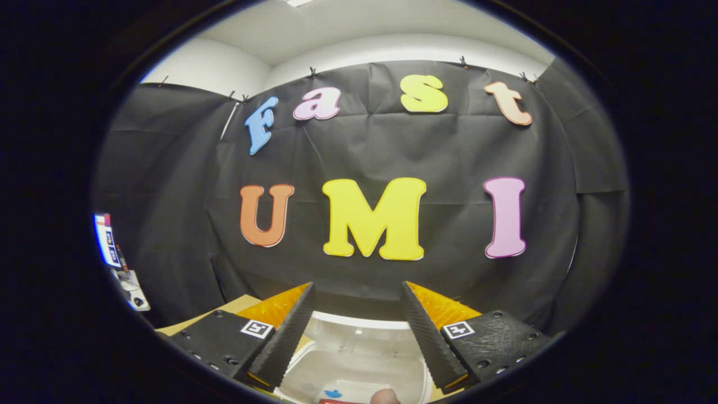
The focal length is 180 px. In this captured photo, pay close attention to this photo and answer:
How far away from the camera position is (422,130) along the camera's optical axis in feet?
1.781

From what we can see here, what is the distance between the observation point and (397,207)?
1.841 ft

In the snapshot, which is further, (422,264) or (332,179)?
(332,179)

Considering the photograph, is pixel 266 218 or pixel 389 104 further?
pixel 266 218

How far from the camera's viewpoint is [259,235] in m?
0.692

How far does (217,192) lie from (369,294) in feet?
3.185

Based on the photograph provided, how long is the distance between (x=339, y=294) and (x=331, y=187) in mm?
453

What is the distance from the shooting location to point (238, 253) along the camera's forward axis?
72.8cm

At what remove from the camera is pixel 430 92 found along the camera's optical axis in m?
0.527

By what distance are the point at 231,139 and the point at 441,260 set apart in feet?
4.111

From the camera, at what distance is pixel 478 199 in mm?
489

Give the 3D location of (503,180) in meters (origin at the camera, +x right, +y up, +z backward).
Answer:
(0.470, 0.107, -0.453)

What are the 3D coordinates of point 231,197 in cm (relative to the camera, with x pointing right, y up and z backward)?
(-66.9, 6.7, -74.4)

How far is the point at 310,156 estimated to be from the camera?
643mm

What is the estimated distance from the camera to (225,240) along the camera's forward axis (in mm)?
746

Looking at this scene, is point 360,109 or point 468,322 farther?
point 360,109

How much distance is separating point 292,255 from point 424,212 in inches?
20.64

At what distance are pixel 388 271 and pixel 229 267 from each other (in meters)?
0.865

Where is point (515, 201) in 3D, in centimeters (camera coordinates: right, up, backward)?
(51.4, 2.9, -43.5)

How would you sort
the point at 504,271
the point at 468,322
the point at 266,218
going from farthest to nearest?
the point at 266,218
the point at 504,271
the point at 468,322

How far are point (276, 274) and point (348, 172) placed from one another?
22.59 inches

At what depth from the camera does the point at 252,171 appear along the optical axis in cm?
72.0

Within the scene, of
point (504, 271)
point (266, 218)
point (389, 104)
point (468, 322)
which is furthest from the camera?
point (266, 218)
